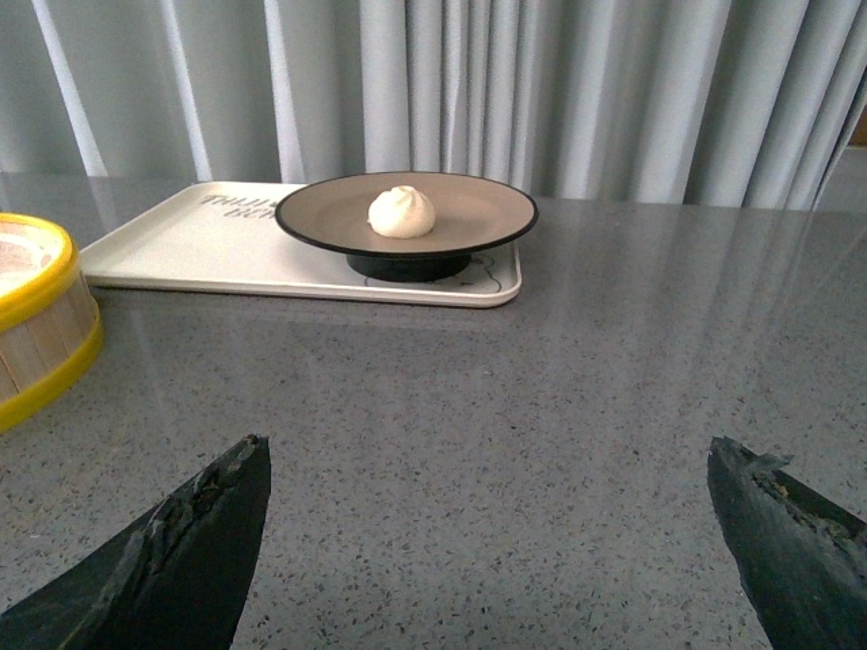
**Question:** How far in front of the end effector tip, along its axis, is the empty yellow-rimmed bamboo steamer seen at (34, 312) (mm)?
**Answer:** 181

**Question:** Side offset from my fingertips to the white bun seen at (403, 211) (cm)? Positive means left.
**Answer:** 3.5

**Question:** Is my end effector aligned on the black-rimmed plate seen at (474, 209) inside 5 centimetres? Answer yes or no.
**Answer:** No

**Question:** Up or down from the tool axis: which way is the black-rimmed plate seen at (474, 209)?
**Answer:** down

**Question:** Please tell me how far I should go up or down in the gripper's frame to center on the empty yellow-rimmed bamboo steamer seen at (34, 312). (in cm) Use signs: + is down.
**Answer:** 6.7

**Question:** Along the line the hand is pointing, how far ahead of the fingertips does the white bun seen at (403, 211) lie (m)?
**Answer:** 0.370

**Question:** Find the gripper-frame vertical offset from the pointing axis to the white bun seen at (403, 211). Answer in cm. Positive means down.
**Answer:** 7.1

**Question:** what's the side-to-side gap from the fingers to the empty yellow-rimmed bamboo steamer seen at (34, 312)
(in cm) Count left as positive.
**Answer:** 22.6

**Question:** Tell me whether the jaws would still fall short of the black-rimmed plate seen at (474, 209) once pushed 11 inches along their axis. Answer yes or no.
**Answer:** Yes

